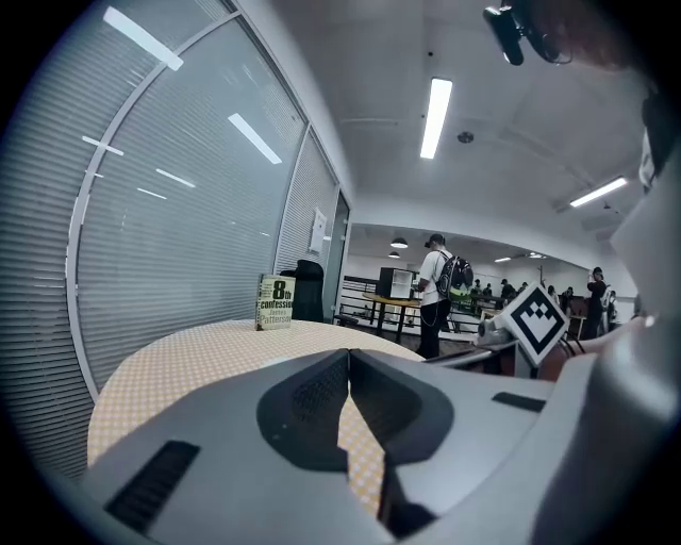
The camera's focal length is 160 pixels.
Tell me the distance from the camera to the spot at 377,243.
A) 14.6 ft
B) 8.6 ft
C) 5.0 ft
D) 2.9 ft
A) 14.6 ft
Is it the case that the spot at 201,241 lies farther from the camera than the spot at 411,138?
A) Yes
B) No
B) No
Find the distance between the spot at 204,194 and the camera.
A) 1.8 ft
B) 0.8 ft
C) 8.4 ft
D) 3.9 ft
A) 1.8 ft
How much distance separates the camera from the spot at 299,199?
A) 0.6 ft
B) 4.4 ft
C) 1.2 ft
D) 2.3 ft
B) 4.4 ft
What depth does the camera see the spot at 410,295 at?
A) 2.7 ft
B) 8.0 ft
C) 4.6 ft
B) 8.0 ft
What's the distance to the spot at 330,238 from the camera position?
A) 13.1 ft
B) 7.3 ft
B) 7.3 ft
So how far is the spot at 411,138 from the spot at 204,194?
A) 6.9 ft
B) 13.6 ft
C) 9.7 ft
C) 9.7 ft
